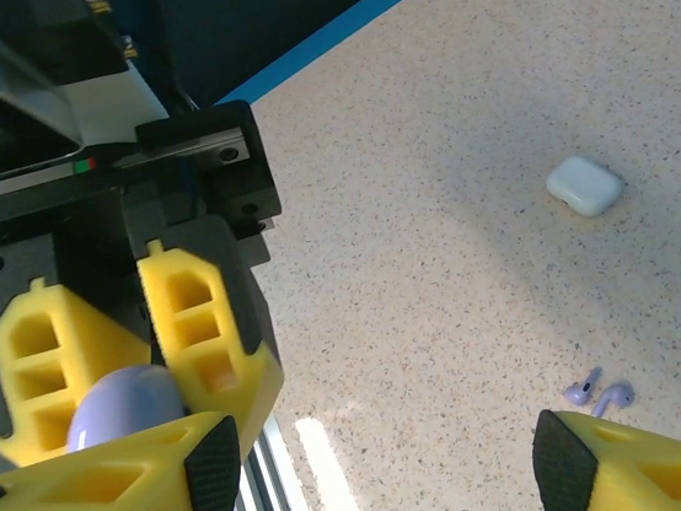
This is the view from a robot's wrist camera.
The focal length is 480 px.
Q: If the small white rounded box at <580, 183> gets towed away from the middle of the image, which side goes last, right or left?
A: left
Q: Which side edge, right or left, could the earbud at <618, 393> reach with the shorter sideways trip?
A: right
